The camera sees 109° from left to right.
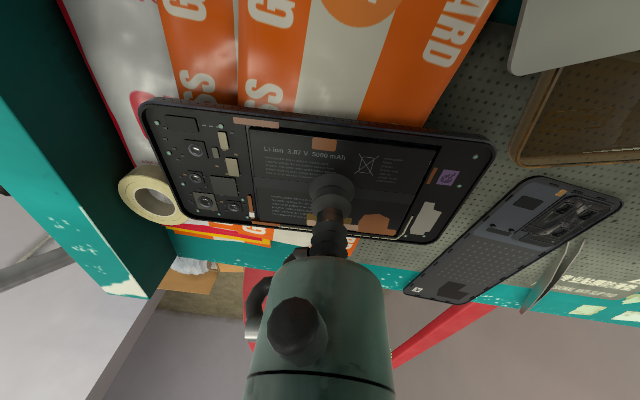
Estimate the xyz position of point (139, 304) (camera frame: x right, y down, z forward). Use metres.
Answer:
(-0.922, 0.534, 1.173)

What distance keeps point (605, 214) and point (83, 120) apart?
0.319 metres

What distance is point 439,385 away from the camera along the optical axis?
1.032 meters

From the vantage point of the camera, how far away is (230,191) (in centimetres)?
13.1

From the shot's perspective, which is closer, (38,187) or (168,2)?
(168,2)

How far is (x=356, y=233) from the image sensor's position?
147 mm

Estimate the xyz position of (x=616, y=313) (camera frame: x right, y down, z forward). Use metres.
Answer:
(0.324, 0.124, 0.251)

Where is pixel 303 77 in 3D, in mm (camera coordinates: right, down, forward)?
(-7, -50, 94)

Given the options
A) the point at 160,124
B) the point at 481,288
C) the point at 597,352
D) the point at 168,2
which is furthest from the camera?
the point at 597,352

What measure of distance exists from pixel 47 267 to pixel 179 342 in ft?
6.740

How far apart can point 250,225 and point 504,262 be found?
21.4 centimetres

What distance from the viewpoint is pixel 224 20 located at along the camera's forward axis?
88 millimetres

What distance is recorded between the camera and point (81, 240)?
0.479ft

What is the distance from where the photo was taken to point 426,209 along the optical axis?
12.9 centimetres

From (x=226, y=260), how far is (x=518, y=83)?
0.836 ft

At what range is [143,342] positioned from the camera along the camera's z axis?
2.096m

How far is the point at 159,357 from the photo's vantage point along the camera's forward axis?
2.038m

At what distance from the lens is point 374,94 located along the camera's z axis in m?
0.097

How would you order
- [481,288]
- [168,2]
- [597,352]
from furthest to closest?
[597,352] → [481,288] → [168,2]

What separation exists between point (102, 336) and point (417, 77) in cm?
156.6

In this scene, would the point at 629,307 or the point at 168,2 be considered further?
the point at 629,307

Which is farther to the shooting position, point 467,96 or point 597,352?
point 597,352

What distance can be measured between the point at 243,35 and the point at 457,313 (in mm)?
651
